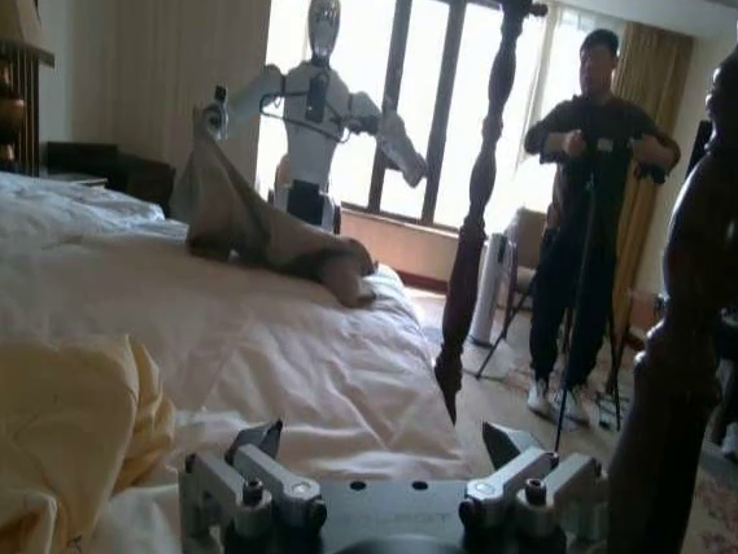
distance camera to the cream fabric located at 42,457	43 centimeters
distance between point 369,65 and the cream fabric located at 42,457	451 centimeters
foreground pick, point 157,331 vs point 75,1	point 157,331
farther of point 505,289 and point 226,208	point 505,289
